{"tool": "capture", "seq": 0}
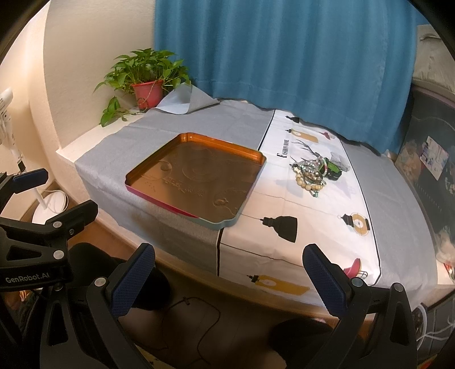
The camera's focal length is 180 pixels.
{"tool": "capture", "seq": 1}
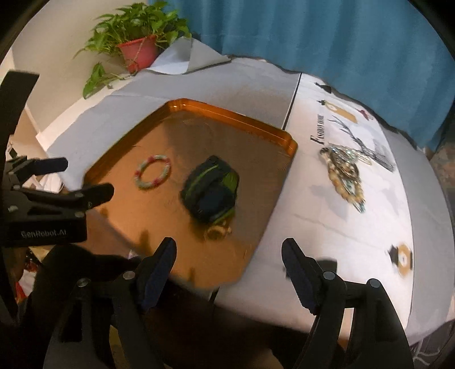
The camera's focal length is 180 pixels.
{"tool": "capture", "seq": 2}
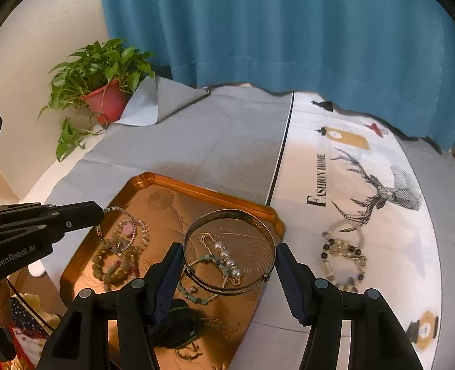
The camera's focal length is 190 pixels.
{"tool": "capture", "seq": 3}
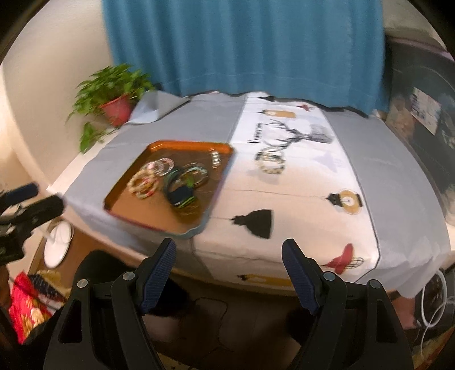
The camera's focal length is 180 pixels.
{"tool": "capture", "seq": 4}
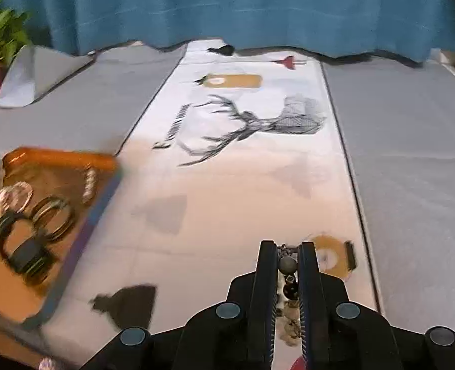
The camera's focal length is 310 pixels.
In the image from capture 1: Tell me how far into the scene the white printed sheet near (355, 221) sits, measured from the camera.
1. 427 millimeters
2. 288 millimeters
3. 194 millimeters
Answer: 3
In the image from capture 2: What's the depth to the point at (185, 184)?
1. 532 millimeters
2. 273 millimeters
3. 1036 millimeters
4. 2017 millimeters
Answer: 2
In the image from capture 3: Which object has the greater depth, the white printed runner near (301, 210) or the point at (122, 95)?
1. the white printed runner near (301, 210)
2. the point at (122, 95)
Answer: 2
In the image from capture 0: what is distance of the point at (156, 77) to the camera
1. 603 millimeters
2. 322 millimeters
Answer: 1
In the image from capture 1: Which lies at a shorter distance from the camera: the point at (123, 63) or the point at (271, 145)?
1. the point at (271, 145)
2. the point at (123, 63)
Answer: 1
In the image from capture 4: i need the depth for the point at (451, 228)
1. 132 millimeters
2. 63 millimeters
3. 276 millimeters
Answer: 3
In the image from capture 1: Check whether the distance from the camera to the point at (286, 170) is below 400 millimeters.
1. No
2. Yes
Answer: 2
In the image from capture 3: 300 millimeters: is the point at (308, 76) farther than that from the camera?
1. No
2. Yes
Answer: 2
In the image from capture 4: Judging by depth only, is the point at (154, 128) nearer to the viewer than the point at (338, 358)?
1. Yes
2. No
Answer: 2
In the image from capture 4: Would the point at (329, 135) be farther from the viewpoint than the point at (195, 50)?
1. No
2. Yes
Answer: 1
